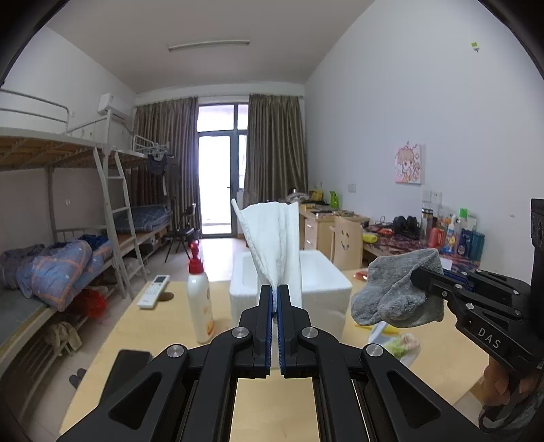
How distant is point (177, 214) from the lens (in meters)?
3.503

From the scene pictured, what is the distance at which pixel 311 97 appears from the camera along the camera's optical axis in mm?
3076

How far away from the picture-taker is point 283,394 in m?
0.260

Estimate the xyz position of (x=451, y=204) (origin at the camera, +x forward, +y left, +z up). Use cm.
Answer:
(93.6, -110.2, 20.1)

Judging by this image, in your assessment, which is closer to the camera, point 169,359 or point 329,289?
point 169,359

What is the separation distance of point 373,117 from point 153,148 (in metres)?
2.904

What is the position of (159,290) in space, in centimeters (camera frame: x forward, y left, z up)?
(53.3, 33.1, -15.6)

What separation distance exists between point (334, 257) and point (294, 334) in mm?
1487

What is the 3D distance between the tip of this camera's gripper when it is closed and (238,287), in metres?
0.164

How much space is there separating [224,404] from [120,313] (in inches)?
79.06

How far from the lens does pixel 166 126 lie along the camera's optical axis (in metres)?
3.117

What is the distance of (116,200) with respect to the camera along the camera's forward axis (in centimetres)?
282.4

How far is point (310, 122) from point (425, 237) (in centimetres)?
303.4

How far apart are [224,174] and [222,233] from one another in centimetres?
111.5

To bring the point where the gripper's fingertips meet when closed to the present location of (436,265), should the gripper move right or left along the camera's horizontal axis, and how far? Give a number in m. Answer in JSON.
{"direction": "right", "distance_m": 0.148}

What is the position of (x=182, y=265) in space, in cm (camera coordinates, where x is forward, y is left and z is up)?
(255.2, 120.1, -38.1)

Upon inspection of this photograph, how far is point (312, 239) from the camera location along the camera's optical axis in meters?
1.981

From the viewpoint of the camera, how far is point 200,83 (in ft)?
10.074

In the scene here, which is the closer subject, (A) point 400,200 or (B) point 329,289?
(B) point 329,289

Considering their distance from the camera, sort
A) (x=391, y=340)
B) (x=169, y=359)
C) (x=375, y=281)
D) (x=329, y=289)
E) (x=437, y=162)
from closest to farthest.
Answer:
(x=169, y=359)
(x=375, y=281)
(x=329, y=289)
(x=391, y=340)
(x=437, y=162)

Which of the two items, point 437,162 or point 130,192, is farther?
point 130,192

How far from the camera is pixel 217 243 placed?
3.560 metres

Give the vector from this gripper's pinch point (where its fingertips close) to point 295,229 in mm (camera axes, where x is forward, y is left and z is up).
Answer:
(39, -18, 41)

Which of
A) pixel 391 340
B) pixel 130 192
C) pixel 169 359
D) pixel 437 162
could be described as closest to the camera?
pixel 169 359

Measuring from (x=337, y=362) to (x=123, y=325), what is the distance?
52.6 cm

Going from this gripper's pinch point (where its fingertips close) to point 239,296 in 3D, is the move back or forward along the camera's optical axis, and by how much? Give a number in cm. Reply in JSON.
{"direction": "forward", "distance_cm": 13.6}

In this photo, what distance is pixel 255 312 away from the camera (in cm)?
9.9
